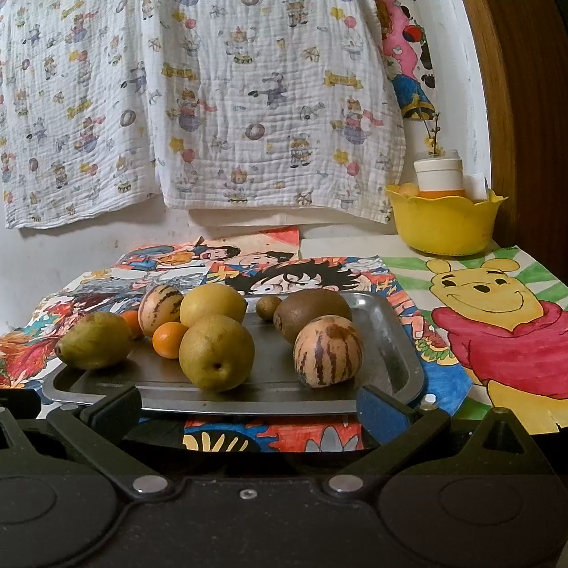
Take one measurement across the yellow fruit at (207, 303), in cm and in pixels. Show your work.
Actual size ≈ 6.1 cm
Edge pixels: (180, 306), (245, 301)
Size in the image = sqrt((245 - 180)^2 + (306 - 301)^2) = 65 px
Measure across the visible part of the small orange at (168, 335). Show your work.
Actual size ≈ 3.2 cm
Edge pixels: (162, 356), (173, 321)
Size in the image = sqrt((173 - 162)^2 + (356 - 321)^2) = 37 px
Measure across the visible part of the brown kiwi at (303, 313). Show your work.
Actual size ≈ 6.1 cm
Edge pixels: (274, 326), (343, 298)
Size in the image = sqrt((343 - 274)^2 + (326 - 298)^2) = 74 px
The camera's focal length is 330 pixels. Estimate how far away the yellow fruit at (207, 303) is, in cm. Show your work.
Depth = focal length * actual size / size in the image = 330 * 6.1 / 65 = 31.0 cm
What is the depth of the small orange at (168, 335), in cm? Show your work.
Depth = focal length * actual size / size in the image = 330 * 3.2 / 37 = 28.5 cm
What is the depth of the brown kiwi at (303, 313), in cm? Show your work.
Depth = focal length * actual size / size in the image = 330 * 6.1 / 74 = 27.2 cm
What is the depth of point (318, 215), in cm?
61.3
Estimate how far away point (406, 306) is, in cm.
30.7
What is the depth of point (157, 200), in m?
0.667
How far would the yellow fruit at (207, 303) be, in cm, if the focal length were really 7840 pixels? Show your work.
Depth = focal length * actual size / size in the image = 7840 * 6.1 / 65 = 735.8 cm
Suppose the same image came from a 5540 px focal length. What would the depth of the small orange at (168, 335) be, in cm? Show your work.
Depth = focal length * actual size / size in the image = 5540 * 3.2 / 37 = 479.1 cm
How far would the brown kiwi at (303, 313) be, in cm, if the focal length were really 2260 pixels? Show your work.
Depth = focal length * actual size / size in the image = 2260 * 6.1 / 74 = 186.3 cm
